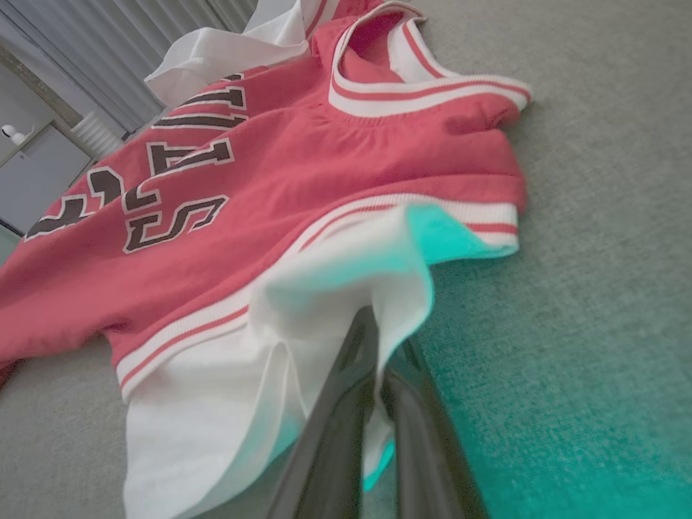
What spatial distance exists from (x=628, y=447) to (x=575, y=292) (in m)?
0.039

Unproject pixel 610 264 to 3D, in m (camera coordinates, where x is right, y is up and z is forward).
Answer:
(0.070, -0.001, 0.088)

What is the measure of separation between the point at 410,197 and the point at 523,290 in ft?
0.148

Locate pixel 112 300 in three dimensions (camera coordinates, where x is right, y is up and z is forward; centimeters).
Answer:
(-11.2, -2.0, 17.8)

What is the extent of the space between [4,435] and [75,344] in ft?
0.245

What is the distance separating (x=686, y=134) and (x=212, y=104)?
22.7 cm

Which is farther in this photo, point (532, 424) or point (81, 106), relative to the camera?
point (81, 106)

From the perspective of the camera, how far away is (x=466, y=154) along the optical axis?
114 mm

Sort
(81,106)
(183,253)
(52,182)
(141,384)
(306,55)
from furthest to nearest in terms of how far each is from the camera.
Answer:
(81,106), (52,182), (306,55), (183,253), (141,384)

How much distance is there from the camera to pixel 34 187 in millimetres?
2276

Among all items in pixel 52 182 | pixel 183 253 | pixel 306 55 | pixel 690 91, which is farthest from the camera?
pixel 52 182

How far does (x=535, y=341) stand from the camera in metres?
0.088

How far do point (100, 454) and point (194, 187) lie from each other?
0.448ft

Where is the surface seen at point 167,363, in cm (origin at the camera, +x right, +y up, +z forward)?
(-6.5, -3.8, 13.3)

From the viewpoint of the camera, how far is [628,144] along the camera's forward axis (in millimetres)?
103

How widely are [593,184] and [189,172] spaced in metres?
0.190

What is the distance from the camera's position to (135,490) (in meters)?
0.116

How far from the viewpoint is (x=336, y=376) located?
76mm

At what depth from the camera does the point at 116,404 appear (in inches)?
6.21

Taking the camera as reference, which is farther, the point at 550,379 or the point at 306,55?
the point at 306,55

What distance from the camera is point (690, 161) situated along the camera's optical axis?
91mm

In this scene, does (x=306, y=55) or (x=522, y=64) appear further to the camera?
(x=306, y=55)

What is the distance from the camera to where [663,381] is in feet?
0.230
